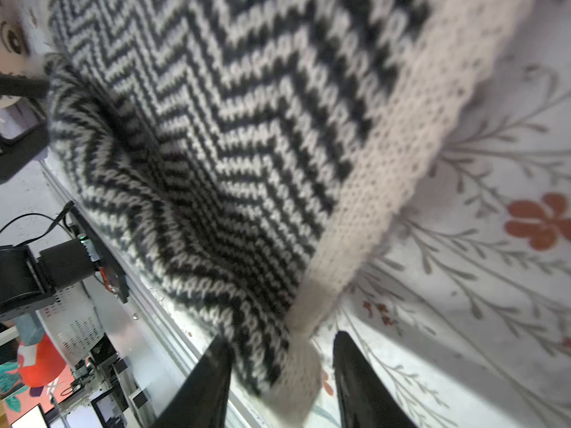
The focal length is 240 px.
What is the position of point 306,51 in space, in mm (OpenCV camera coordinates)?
(5, -35, 54)

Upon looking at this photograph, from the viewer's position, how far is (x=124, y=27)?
0.096 meters

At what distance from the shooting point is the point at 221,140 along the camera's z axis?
8.5 cm

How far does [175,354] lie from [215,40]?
35.4 centimetres

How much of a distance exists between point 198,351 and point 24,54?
0.400 metres

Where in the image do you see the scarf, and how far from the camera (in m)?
(221, 129), 0.082 m

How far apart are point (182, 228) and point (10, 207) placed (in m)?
0.716

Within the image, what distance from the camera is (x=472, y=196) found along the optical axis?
6.6cm

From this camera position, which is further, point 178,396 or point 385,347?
point 385,347

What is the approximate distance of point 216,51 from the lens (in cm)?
6.9

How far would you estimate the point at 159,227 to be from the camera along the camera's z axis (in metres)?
0.100

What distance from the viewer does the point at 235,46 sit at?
0.064 metres

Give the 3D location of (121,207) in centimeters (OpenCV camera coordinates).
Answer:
(-7.0, -0.3, 10.1)

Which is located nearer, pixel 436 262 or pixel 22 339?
pixel 436 262

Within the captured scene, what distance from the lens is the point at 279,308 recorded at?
106 millimetres

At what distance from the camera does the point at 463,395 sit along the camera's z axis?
3.44 inches

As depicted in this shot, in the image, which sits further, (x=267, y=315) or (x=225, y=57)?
(x=267, y=315)

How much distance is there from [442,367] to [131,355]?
0.700m
